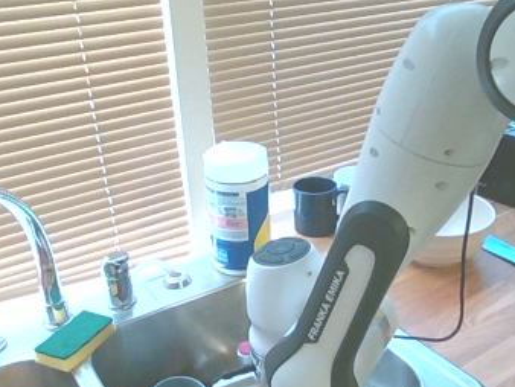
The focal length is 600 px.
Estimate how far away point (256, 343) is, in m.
0.72
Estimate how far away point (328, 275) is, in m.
0.54
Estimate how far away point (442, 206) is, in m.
0.52
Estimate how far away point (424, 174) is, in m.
0.50
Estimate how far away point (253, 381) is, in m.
0.74
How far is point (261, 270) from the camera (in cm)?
67.2
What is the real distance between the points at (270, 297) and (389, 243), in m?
0.21
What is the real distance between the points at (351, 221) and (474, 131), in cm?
12.5
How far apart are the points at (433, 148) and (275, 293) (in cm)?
26.2
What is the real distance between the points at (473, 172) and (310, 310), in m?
0.19
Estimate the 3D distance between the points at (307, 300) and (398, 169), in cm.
22.8
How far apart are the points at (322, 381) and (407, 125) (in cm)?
25.3
